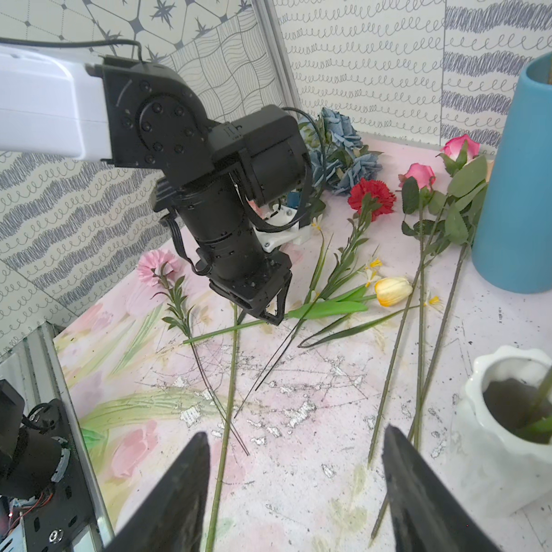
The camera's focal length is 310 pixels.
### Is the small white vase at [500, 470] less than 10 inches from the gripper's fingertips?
Yes

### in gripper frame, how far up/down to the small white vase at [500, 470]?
Down 2.7 inches

